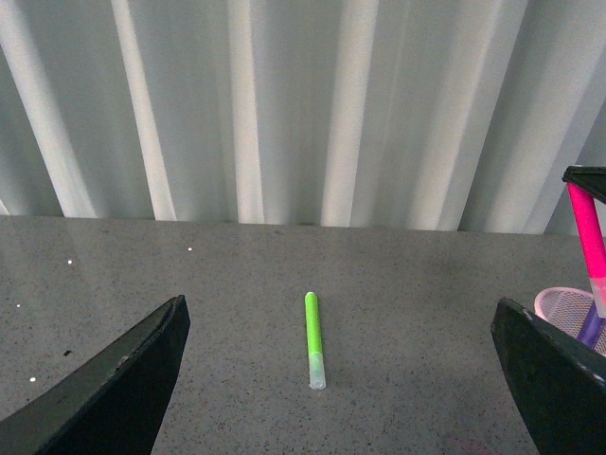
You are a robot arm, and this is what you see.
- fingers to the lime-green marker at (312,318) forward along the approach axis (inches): 10
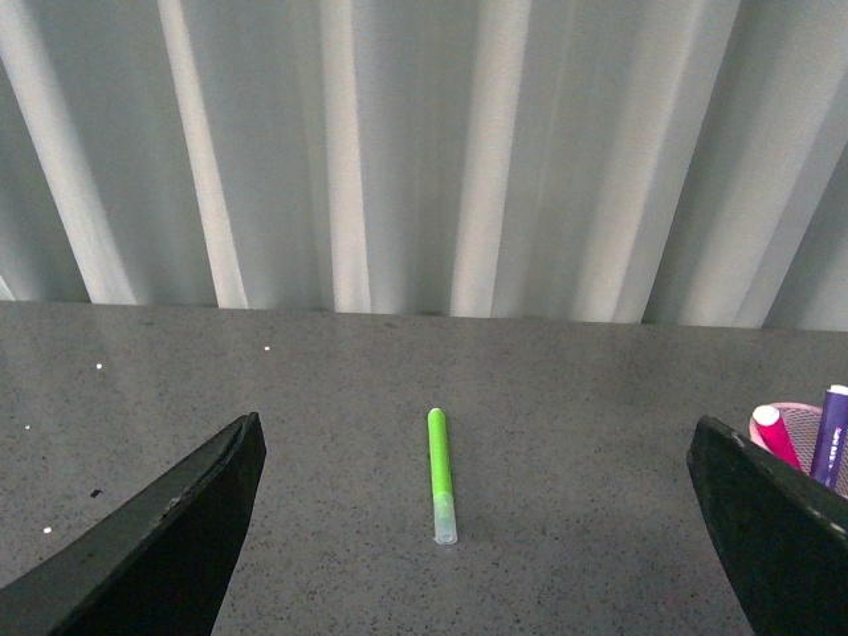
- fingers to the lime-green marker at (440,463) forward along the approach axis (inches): 10
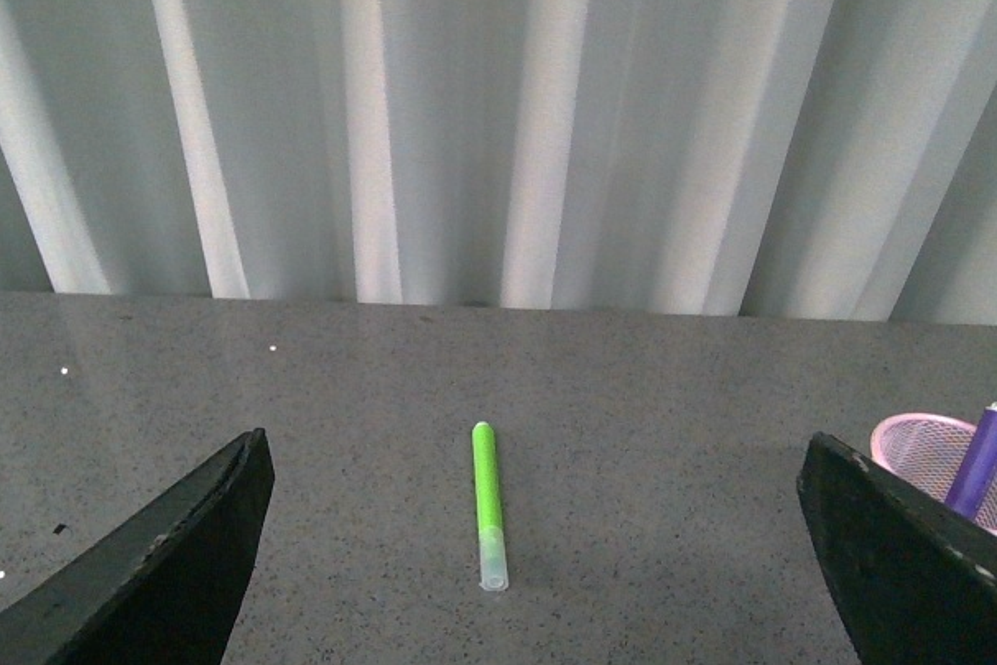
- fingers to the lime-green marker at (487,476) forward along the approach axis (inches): 10
